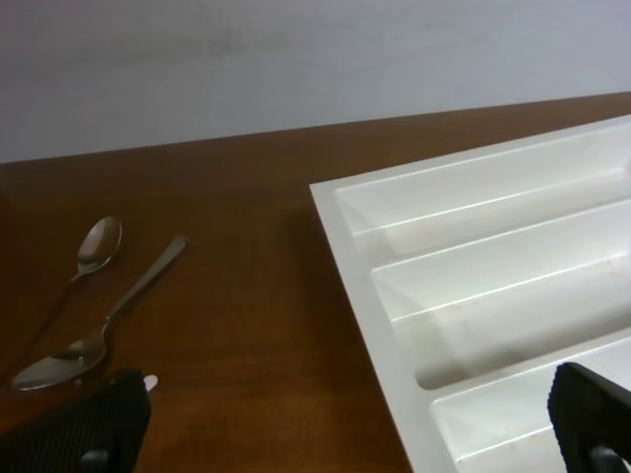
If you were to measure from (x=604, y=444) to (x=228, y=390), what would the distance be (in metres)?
0.247

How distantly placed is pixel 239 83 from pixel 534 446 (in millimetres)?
548

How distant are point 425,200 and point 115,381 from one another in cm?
33.2

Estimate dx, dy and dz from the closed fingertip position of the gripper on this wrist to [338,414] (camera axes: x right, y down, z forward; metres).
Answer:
(0.007, 0.074, 0.163)

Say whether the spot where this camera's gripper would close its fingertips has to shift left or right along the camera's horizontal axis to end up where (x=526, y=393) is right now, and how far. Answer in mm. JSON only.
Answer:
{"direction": "right", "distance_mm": 103}

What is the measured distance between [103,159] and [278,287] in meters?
0.422

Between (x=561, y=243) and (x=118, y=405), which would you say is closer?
(x=118, y=405)

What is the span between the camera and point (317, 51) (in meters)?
0.567

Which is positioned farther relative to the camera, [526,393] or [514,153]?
[514,153]

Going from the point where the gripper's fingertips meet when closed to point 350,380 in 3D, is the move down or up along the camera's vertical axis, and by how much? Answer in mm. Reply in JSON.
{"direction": "down", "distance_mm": 59}

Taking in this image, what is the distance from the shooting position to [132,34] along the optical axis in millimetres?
576

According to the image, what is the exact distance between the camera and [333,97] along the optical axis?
23.65 inches

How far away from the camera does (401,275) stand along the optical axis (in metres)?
0.292

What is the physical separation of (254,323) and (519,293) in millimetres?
202

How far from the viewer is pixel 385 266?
0.287 metres

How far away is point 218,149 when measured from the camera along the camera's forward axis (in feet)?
1.999

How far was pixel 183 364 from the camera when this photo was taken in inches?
12.22

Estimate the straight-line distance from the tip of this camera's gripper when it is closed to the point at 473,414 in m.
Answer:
0.151

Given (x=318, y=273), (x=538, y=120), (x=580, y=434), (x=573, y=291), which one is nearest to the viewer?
(x=580, y=434)

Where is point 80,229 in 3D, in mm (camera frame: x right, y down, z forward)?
(-255, -8, 488)

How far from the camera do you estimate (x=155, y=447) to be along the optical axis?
0.862 feet

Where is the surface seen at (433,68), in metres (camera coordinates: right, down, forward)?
(0.159, -0.227, 0.564)

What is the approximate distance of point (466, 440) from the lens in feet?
0.726

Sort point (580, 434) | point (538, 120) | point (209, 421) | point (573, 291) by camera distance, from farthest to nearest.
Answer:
point (538, 120)
point (573, 291)
point (209, 421)
point (580, 434)

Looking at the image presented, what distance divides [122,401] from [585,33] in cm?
64.9

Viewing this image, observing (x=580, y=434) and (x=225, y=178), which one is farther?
(x=225, y=178)

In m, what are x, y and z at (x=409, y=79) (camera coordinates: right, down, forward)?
(0.129, -0.215, 0.575)
